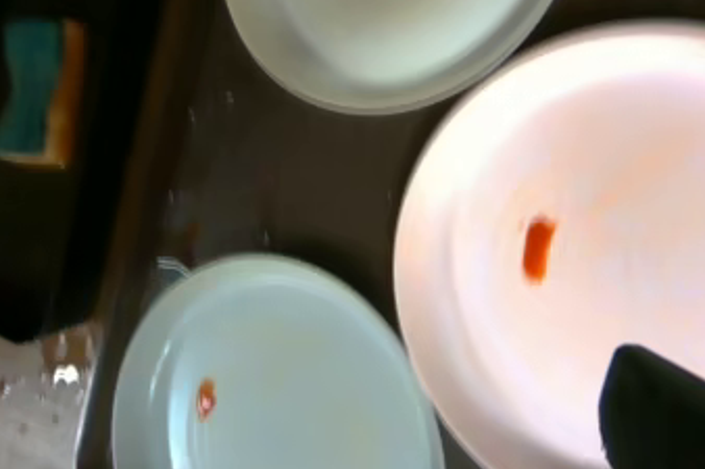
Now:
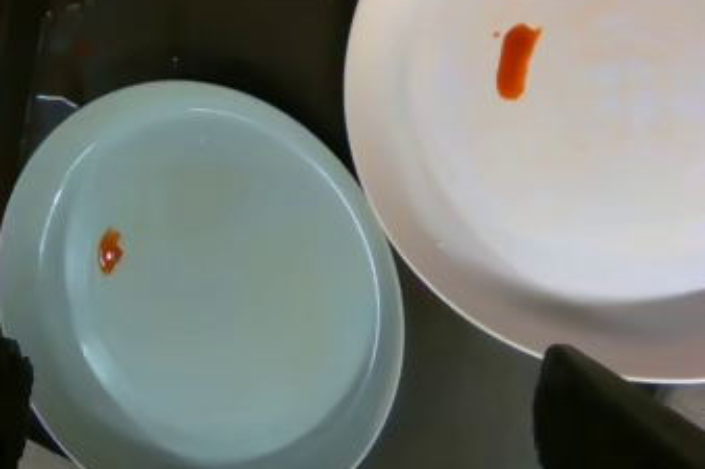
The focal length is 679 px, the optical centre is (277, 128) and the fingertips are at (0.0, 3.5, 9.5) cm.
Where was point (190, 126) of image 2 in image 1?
[273, 294]
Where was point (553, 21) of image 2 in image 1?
[568, 218]
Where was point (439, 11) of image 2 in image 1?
[472, 207]
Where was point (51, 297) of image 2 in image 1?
[155, 435]
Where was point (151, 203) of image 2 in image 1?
[242, 360]
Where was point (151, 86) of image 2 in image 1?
[244, 260]
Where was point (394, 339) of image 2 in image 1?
out of view
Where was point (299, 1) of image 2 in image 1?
[363, 193]
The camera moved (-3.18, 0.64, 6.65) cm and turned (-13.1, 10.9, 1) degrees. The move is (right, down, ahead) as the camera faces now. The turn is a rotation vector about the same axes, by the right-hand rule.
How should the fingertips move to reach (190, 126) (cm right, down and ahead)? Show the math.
Match in image 1: (273, 294)
Lens distortion: small
Without the rotation = (273, 294) rotated by (13.1, -10.9, -1) degrees = (145, 138)
Disparity in x = 145 - 190 = -45 px
Pixels from centre = 145 - 277 = -132 px
Depth = (focal length * move right - pixels from centre * move ahead) / disparity = (679 * (-3.18) - (-132) * 6.65) / (-45) = (-2159.22 - (-877.8)) / (-45) = -1281.42 / (-45) = 28.5 cm
Right of the camera = (x - centre x) * depth / focal length = (190 - 277) * 28.5 / 679 = -3.7 cm
Down from the camera = (y - centre y) * depth / focal length = (126 - 128) * 28.5 / 679 = -0.1 cm
Offset = (right, down, depth) - fingertips = (-3.7, -0.1, 28.5) - (0.0, 3.5, 9.5) = (-3.7, -3.6, 19.0) cm
Between the fingers? no
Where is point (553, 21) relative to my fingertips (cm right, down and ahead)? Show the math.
Match in image 1: (568, 218)
Lens distortion: small
Without the rotation = (568, 218) rotated by (13.1, -10.9, -1) degrees = (424, 57)
Disparity in x = 424 - 553 = -129 px
Pixels from centre = 424 - 277 = 147 px
Depth = (focal length * move right - pixels from centre * move ahead) / disparity = (679 * (-3.18) - 147 * 6.65) / (-129) = (-2159.22 - 977.55) / (-129) = -3136.77 / (-129) = 24.3 cm
Right of the camera = (x - centre x) * depth / focal length = (553 - 277) * 24.3 / 679 = 9.9 cm
Down from the camera = (y - centre y) * depth / focal length = (21 - 128) * 24.3 / 679 = -3.8 cm
Offset = (right, down, depth) - fingertips = (9.9, -3.8, 24.3) - (0.0, 3.5, 9.5) = (9.9, -7.3, 14.8) cm
Between the fingers? no
